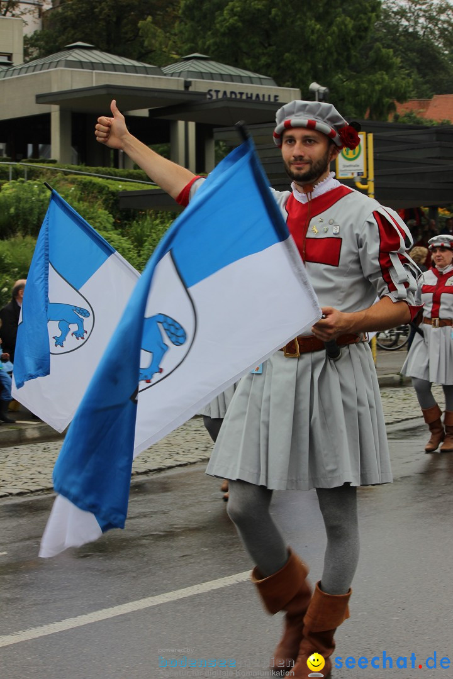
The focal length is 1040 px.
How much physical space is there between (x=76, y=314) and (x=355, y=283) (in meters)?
2.07

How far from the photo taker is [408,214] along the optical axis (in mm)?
25922

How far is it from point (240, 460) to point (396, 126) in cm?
3073

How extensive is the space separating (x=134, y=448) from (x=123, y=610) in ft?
5.37

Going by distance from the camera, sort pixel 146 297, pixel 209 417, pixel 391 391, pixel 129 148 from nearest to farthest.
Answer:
1. pixel 146 297
2. pixel 129 148
3. pixel 209 417
4. pixel 391 391

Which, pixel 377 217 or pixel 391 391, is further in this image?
pixel 391 391

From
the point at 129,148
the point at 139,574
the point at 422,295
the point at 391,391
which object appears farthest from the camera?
the point at 391,391

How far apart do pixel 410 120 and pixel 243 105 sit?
115 ft

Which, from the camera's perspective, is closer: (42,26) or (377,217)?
(377,217)

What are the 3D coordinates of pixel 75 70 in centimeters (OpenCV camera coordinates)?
(-544, -971, 3744)

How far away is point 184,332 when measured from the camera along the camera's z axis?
139 inches

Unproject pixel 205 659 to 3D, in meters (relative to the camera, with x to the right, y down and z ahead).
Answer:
(-0.08, 1.25, 4.07)

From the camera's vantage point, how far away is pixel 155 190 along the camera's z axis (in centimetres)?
2258

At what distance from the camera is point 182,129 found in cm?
3962

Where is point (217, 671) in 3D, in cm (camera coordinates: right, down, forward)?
(-3, 126, 394)

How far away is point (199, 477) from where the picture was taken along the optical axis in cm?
841

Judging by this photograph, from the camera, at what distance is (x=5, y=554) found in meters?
5.98

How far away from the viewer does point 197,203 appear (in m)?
3.52

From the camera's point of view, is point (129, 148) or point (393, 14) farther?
point (393, 14)

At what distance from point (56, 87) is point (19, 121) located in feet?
14.4

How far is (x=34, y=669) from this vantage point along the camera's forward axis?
400cm

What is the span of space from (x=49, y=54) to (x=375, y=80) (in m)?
22.9

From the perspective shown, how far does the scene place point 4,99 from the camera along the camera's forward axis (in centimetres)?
3953
